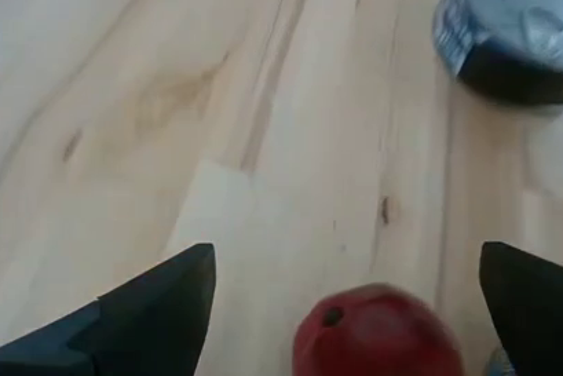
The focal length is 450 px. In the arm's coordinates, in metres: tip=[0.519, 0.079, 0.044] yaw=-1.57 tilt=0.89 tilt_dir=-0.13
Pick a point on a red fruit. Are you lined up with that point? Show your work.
Red fruit: pixel (379, 350)
Where the gripper would land, going straight down: (321, 311)
Gap right in the image ≈ 0.007 m
Gap up in the image ≈ -0.019 m
Image right, in the arm's axes = (cos(yaw), sin(yaw)) = (cos(-1.57), sin(-1.57)) = (0.001, -1.000)
Image up, in the arm's axes = (-sin(yaw), cos(yaw)) = (1.000, 0.001)
Move = gap right × image right + gap up × image up = 0.007 × (0.001, -1.000) + (-0.019) × (1.000, 0.001) = (-0.019, -0.007) m
Goal = tip + move = (0.519, 0.079) + (-0.019, -0.007) = (0.500, 0.072) m
Length of the move = √((-0.019)² + (-0.007)²) = 0.02025 m
Lined up (within 0.02 m)? 0.02025 ≥ 0.02, so no
